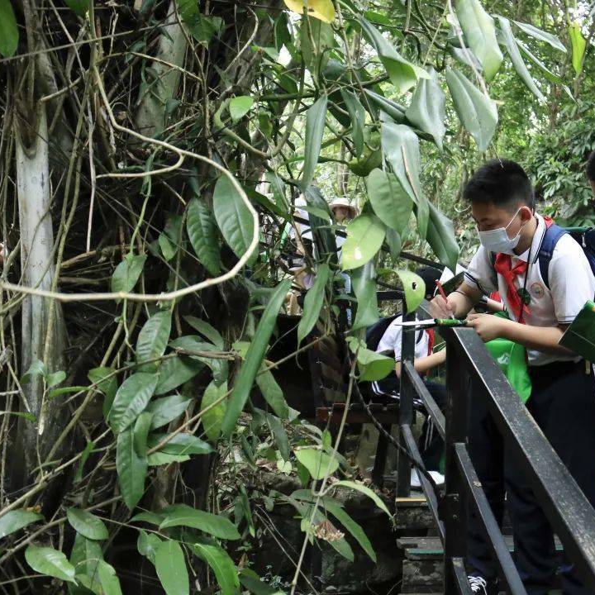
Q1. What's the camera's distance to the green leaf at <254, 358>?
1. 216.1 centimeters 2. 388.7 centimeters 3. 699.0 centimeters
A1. 1

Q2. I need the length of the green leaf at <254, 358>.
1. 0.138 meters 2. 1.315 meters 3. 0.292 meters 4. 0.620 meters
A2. 3

